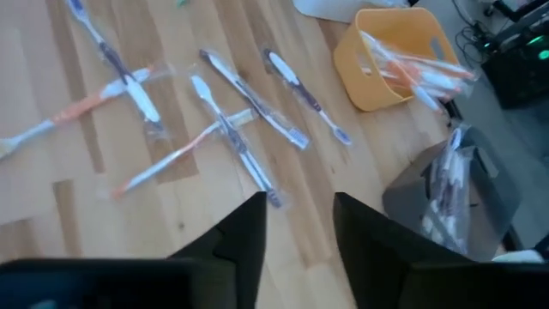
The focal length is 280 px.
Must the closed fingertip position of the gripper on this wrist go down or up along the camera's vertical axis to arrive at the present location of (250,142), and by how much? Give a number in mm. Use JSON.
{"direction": "up", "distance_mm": 34}

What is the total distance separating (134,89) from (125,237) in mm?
151

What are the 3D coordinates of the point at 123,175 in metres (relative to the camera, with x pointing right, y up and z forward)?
(-0.155, -0.021, 0.283)

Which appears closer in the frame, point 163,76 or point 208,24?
point 163,76

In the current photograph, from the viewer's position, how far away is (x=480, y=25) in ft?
8.479

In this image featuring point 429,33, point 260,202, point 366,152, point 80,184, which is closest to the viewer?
point 260,202

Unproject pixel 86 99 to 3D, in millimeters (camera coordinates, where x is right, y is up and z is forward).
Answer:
(-195, 57, 285)

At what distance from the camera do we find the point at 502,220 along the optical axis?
1.345ft

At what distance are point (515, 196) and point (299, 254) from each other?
36.8 centimetres

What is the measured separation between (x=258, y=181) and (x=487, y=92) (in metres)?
2.756

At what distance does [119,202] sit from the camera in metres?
0.274

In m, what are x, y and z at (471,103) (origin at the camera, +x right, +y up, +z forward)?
(1.555, 0.409, 2.190)

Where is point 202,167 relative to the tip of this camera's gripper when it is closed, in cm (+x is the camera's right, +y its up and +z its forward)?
(-9.4, 0.4, 20.9)

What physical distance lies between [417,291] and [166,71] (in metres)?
0.345

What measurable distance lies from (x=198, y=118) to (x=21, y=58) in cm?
17.8

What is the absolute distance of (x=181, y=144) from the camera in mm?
316

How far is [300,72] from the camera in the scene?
1.384 feet

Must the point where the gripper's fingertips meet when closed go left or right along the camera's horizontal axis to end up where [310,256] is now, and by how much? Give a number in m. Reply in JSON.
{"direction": "right", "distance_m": 0.034}

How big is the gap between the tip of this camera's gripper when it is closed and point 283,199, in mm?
243

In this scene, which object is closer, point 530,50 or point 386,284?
point 386,284

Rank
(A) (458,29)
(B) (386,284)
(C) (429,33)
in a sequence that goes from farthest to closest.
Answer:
1. (A) (458,29)
2. (C) (429,33)
3. (B) (386,284)

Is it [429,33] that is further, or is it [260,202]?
[429,33]

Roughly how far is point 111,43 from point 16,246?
0.223 m

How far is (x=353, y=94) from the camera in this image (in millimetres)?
433

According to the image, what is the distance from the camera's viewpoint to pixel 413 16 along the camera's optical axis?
47.0 cm

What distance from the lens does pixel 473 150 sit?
17.96 inches

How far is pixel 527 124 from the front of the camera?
2443 millimetres
